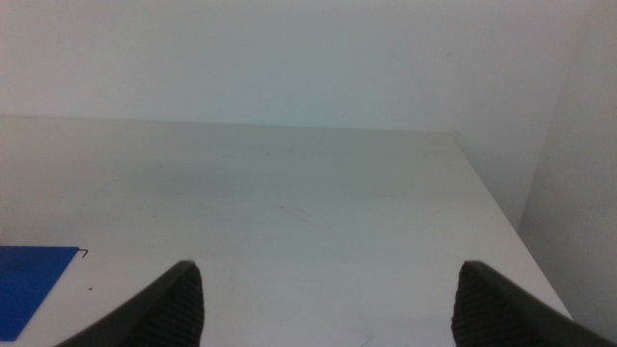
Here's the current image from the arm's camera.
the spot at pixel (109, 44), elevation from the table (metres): 0.117
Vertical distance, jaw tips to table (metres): 0.157
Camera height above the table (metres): 0.239
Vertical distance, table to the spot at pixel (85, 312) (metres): 0.000
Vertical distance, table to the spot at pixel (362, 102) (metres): 0.044
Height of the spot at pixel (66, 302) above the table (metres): 0.000
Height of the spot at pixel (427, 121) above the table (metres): 0.016
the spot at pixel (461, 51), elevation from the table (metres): 0.121
